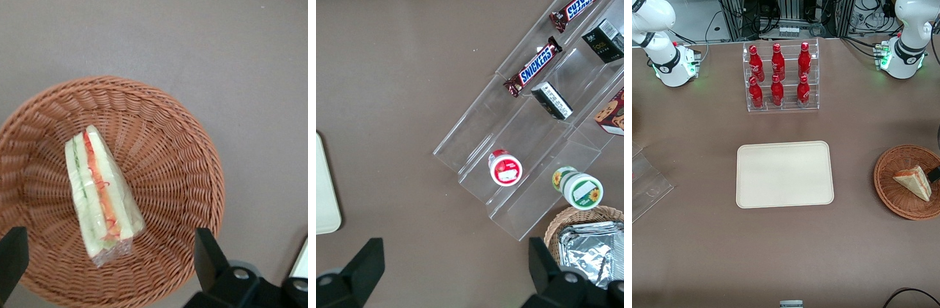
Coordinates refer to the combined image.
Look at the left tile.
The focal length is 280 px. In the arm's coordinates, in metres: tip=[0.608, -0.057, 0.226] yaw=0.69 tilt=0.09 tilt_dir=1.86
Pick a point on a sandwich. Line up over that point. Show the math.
Sandwich: at (99, 196)
Going straight down, the gripper lands at: (117, 180)
Offset right in the image ≈ -0.019 m
Offset up in the image ≈ -0.013 m
Image right, in the arm's axes = (cos(yaw), sin(yaw)) = (cos(0.69), sin(0.69)) = (0.771, 0.637)
Image up, in the arm's axes = (-sin(yaw), cos(yaw)) = (-0.637, 0.771)
Move = offset right × image right + offset up × image up = -0.019 × (0.771, 0.637) + (-0.013) × (-0.637, 0.771) = (-0.006, -0.022) m
Goal = tip + move = (0.608, -0.057) + (-0.006, -0.022) = (0.602, -0.079) m
Distance to move = √((-0.006)² + (-0.022)²) = 0.023 m
Lined up before the move (within 0.02 m)? 0.023 ≥ 0.02, so no
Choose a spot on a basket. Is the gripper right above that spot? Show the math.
Basket: at (184, 152)
Going straight down, the gripper lands at: (117, 180)
Offset right in the image ≈ 0.085 m
Offset up in the image ≈ 0.021 m
Image right, in the arm's axes = (cos(yaw), sin(yaw)) = (cos(0.69), sin(0.69)) = (0.771, 0.637)
Image up, in the arm's axes = (-sin(yaw), cos(yaw)) = (-0.637, 0.771)
Move = offset right × image right + offset up × image up = 0.085 × (0.771, 0.637) + 0.021 × (-0.637, 0.771) = (0.052, 0.070) m
Goal = tip + move = (0.608, -0.057) + (0.052, 0.070) = (0.660, 0.013) m
Distance to move = √(0.052² + 0.070²) = 0.087 m
Lined up (within 0.02 m)? 0.087 ≥ 0.02, so no
